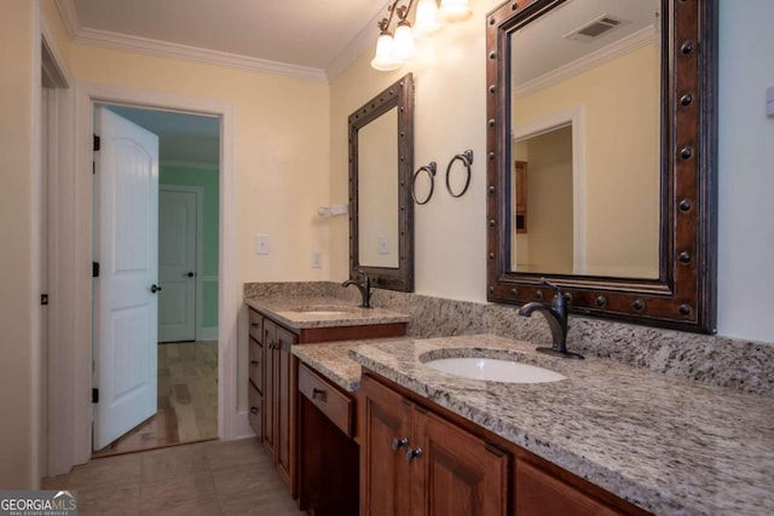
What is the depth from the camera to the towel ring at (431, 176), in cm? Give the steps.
Edge pixels: (430, 162), (424, 204)
Physical span across the line of sight ~ 17.9 cm
Span in pixels = sqrt((430 - 424)**2 + (204 - 162)**2) = 42 px
Focal length ~ 450 px
Depth = focal length * physical span / span in pixels = 450 * 17.9 / 42 = 191.8 cm
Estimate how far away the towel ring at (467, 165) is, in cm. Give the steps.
Edge pixels: (465, 150), (459, 197)
Physical span across the line of sight ~ 17.3 cm
Span in pixels = sqrt((465 - 459)**2 + (197 - 150)**2) = 47 px
Depth = focal length * physical span / span in pixels = 450 * 17.3 / 47 = 165.6 cm
